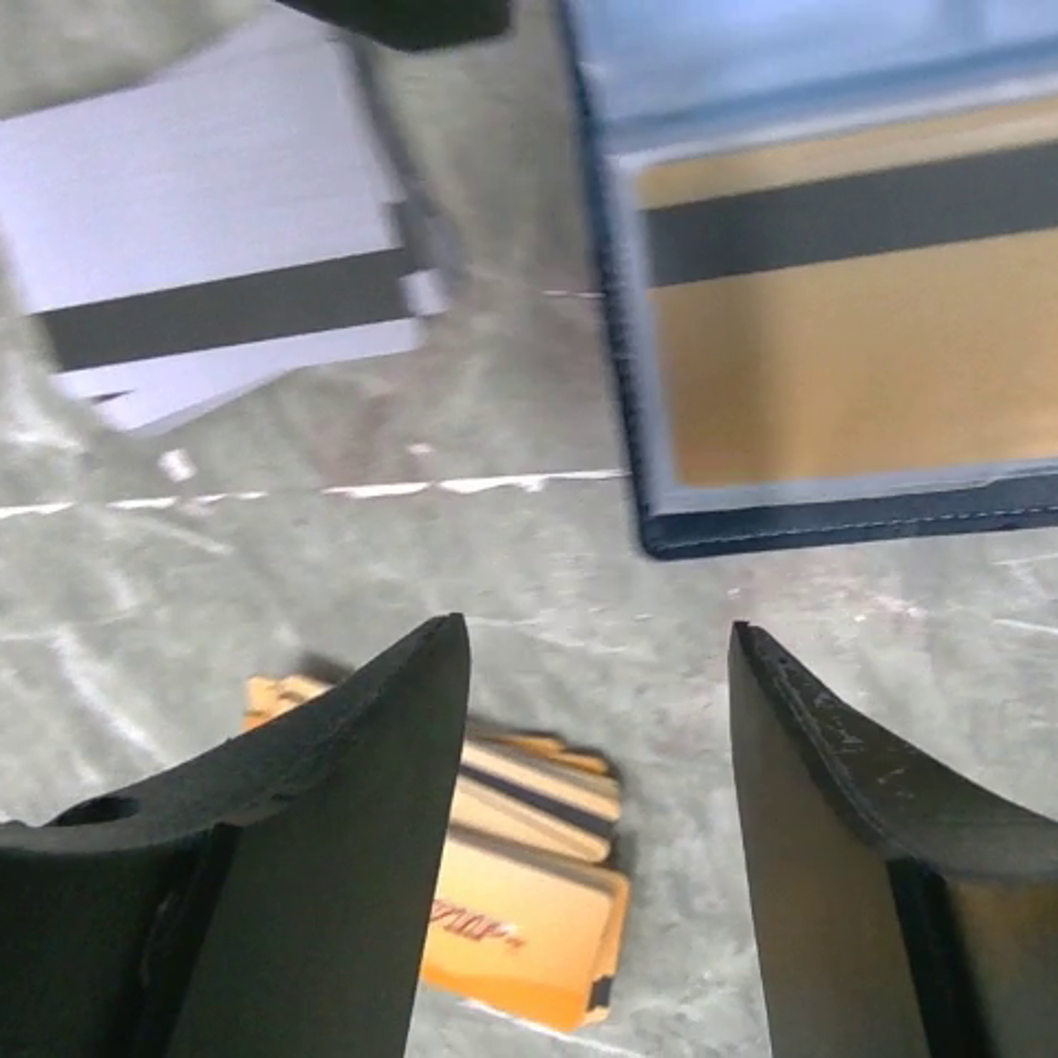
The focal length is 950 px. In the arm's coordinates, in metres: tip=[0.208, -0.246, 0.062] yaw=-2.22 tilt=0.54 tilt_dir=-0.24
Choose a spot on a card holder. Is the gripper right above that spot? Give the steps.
Card holder: pixel (926, 192)
Going straight down, the gripper lands at: (648, 554)
Gap right in the picture ≈ 0.044 m
Gap up in the picture ≈ 0.066 m
Picture right, in the arm's axes = (cos(yaw), sin(yaw)) = (cos(-2.22), sin(-2.22)) = (-0.605, -0.797)
Picture up, in the arm's axes = (-sin(yaw), cos(yaw)) = (0.797, -0.605)
Move = gap right × picture right + gap up × picture up = 0.044 × (-0.605, -0.797) + 0.066 × (0.797, -0.605) = (0.026, -0.075) m
New position = tip + move = (0.208, -0.246) + (0.026, -0.075) = (0.234, -0.321) m
Distance to move = √(0.026² + (-0.075)²) = 0.079 m
Lined up (within 0.02 m)? 0.079 ≥ 0.02, so no
